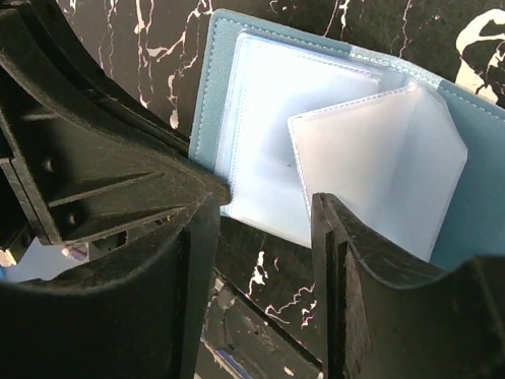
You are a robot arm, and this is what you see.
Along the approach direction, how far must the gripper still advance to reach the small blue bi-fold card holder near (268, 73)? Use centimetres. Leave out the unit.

5

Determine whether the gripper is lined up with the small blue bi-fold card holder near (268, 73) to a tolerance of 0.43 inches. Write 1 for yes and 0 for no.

0

